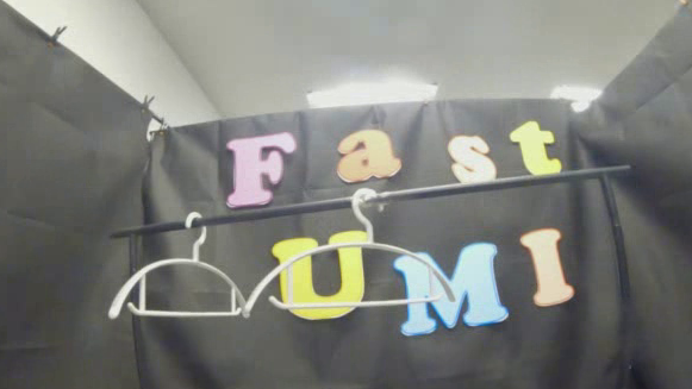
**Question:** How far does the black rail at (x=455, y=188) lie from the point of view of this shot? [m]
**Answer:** ~0.643 metres

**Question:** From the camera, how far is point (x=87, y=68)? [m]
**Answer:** ~1.154 metres

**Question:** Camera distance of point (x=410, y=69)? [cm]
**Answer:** ~306.4 centimetres

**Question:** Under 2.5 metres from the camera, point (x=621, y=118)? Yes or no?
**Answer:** yes

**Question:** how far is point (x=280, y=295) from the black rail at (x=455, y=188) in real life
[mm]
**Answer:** ~721 millimetres

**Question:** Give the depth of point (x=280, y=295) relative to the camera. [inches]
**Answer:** ~44.3 inches

